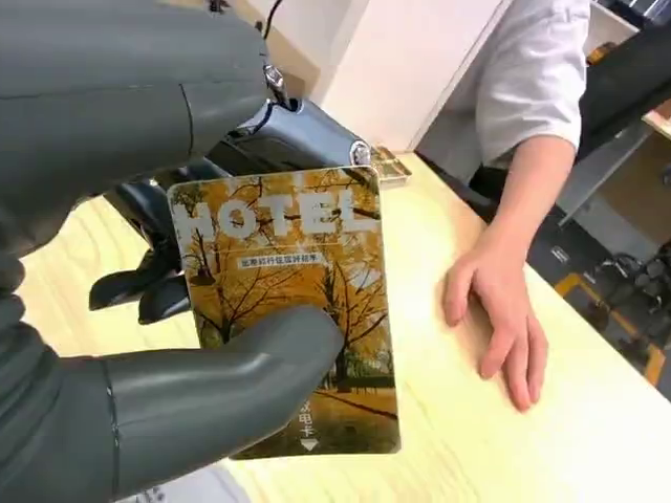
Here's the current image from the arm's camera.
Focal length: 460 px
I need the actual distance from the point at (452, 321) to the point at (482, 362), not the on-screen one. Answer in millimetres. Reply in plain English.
The real-world distance between the point at (452, 321) and the point at (482, 362) is approximately 40 mm.
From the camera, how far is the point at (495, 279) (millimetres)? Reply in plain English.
The image puts the point at (495, 279) at a depth of 390 mm.
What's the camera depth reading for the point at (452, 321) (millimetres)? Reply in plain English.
The distance between the camera and the point at (452, 321) comes out to 375 mm.
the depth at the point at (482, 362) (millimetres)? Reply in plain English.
As far as I can tell, the point at (482, 362) is 355 mm from the camera.
